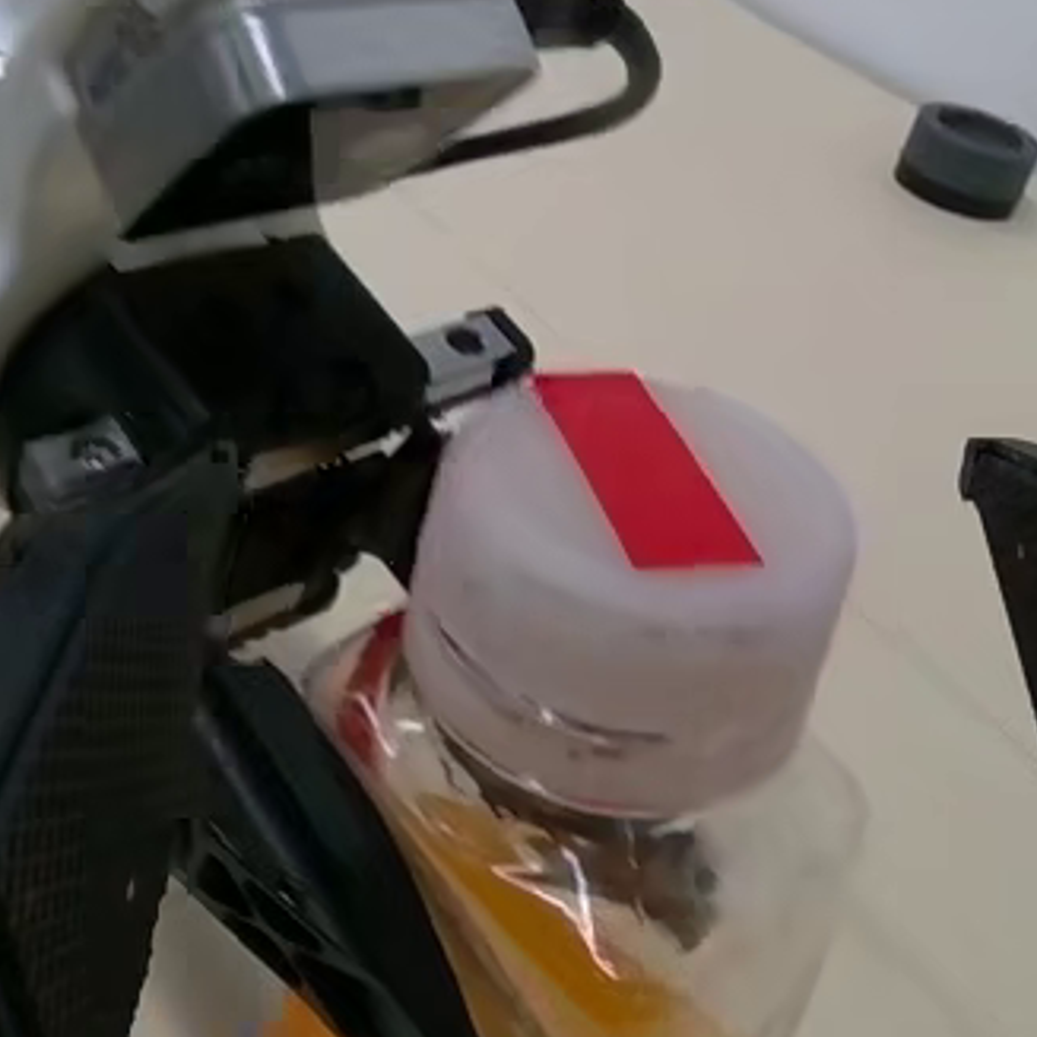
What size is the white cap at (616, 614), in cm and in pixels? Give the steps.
True size ≈ 4.0 cm
Opposite edges: (559, 800), (687, 389)
Size in the image = √((687 - 559)² + (800 - 389)²) = 430 px
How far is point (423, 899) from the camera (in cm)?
11.9
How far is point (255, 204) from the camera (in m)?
0.157
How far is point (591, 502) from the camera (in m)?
0.107
